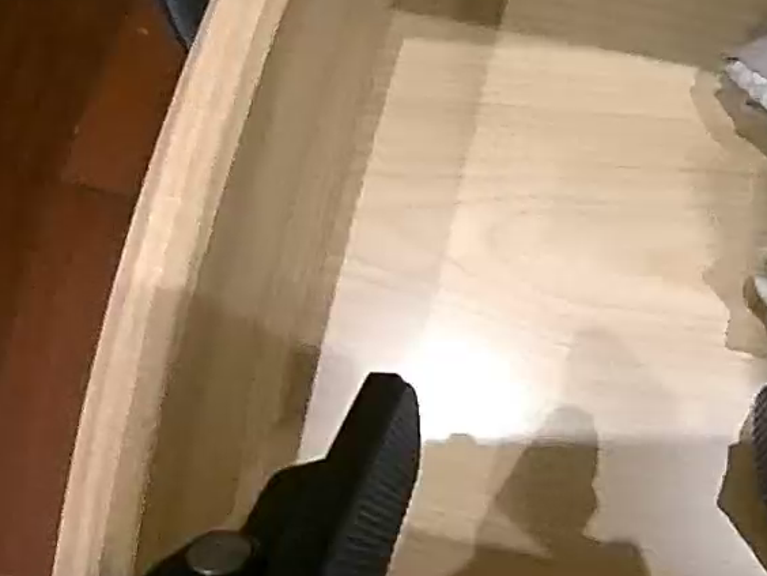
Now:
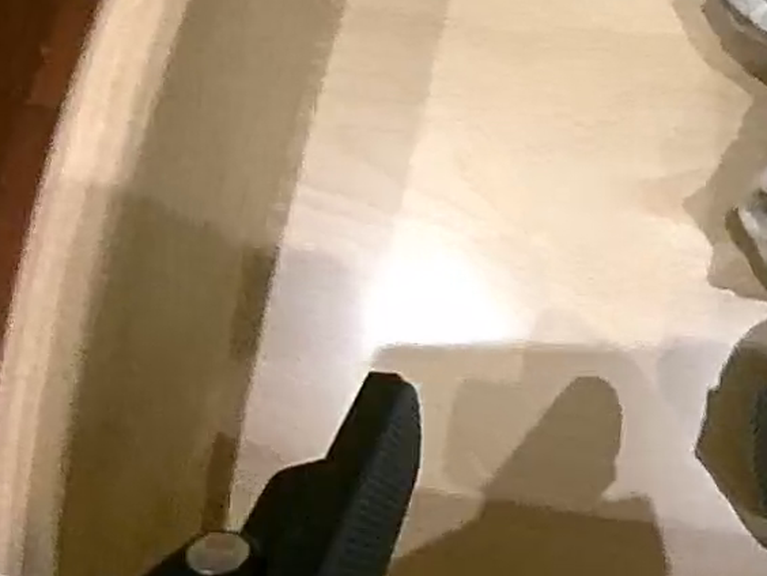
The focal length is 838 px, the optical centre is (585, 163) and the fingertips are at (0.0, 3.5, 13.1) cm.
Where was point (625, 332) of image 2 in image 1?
[649, 392]
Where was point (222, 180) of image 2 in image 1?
[276, 257]
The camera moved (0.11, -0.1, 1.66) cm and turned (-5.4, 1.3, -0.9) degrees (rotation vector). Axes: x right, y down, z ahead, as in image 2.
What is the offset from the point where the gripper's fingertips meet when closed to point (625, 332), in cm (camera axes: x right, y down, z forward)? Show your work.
Same point in image 1: (649, 392)
Lens distortion: too large to triangulate
Estimated depth ≈ 18.8 cm
Right of the camera = (x - centre x) × depth / focal length = (625 - 585) × 18.8 / 838 = 0.9 cm
Down from the camera = (y - centre y) × depth / focal length = (332 - 163) × 18.8 / 838 = 3.8 cm
From the fingertips = (right, down, depth) - fingertips = (0.9, 3.8, 18.8) - (0.0, 3.5, 13.1) = (0.9, 0.3, 5.7) cm
Would the fingertips close on that exact spot? no
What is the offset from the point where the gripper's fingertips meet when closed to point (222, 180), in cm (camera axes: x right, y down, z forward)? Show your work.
Same point in image 1: (276, 257)
Lens distortion: too large to triangulate
Estimated depth ≈ 15.1 cm
Right of the camera ≈ -7.0 cm
Down from the camera ≈ 0.3 cm
From the fingertips = (right, down, depth) - fingertips = (-7.0, 0.3, 15.1) - (0.0, 3.5, 13.1) = (-7.0, -3.2, 2.0) cm
Would the fingertips close on that exact spot? no
